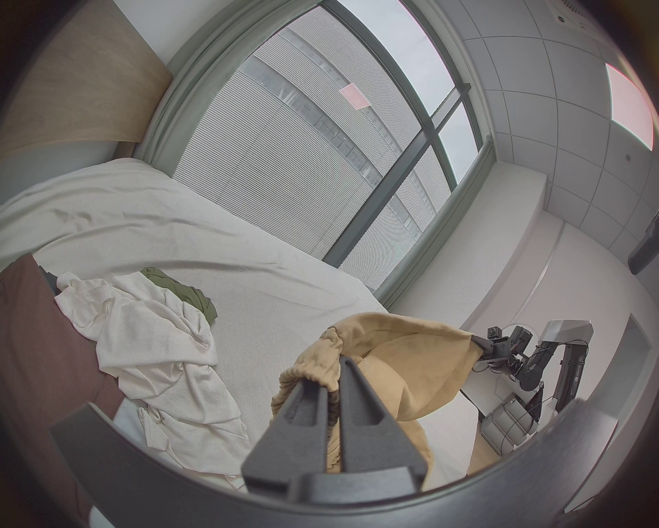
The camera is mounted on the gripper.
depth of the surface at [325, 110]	0.957m
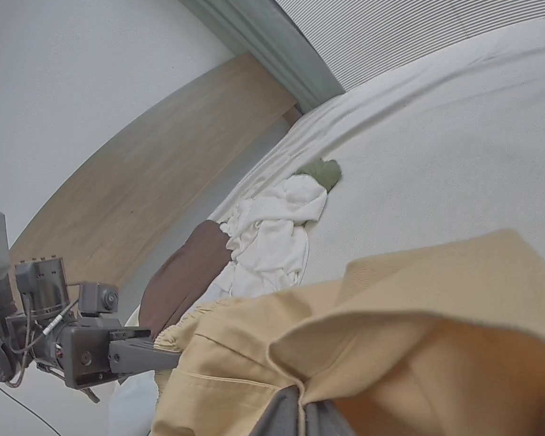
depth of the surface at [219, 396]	0.119m
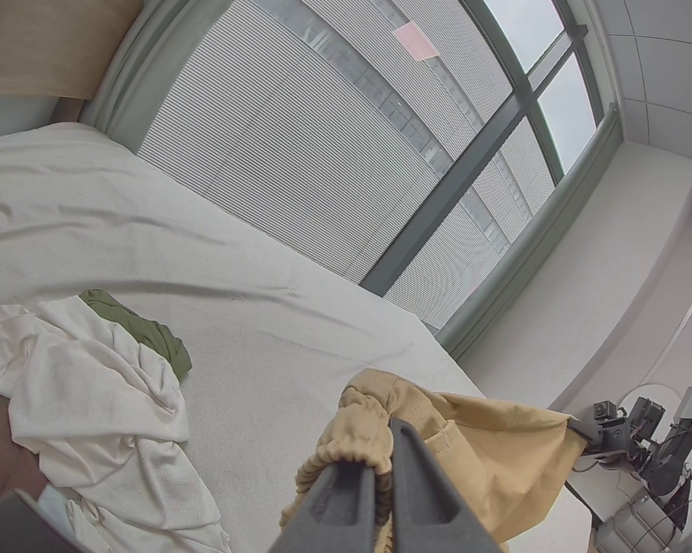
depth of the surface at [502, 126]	1.280m
